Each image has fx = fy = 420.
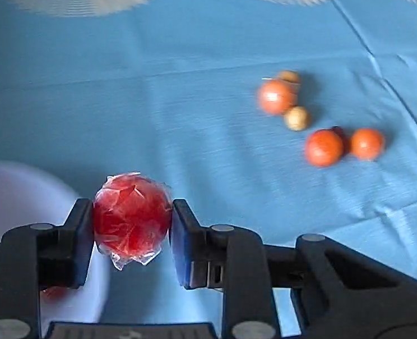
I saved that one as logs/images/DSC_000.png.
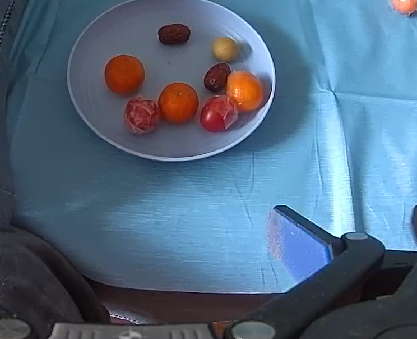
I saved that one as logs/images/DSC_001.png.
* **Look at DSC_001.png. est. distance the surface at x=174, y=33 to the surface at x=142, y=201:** 17.5 centimetres
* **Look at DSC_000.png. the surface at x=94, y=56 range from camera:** 44.9 centimetres
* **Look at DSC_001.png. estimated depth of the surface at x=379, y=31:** 46.4 centimetres
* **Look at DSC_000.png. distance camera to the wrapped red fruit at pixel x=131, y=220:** 13.7 centimetres
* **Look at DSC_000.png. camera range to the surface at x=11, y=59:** 42.5 centimetres
